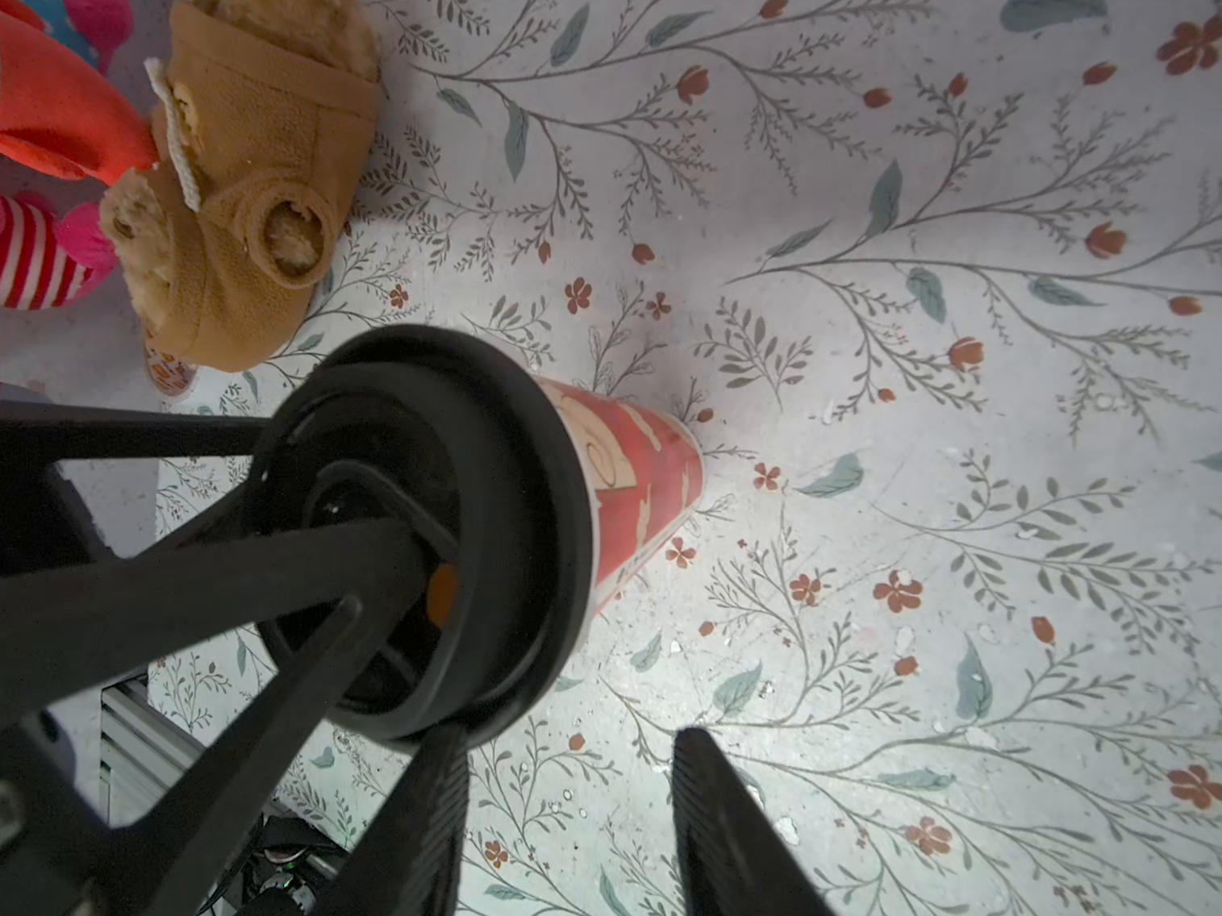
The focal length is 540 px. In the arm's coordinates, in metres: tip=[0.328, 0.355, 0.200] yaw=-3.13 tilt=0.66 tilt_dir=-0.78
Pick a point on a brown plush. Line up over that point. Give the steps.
Brown plush: at (276, 51)
Spot straight below the gripper: (757, 566)
Error right in the image ≈ -0.220 m
Error up in the image ≈ 0.240 m
Image right, in the arm's axes = (cos(yaw), sin(yaw)) = (cos(-3.13), sin(-3.13)) = (-1.000, -0.012)
Image up, in the arm's axes = (-sin(yaw), cos(yaw)) = (0.012, -1.000)
Move = error right · image right + error up · image up = -0.220 · (-1.000, -0.012) + 0.240 · (0.012, -1.000) = (0.223, -0.237) m
New position = tip + move = (0.328, 0.355) + (0.223, -0.237) = (0.551, 0.118) m
Length of the move = √(0.223² + (-0.237)²) = 0.325 m
Lined up before moving (within 0.02 m)? 0.325 ≥ 0.02, so no
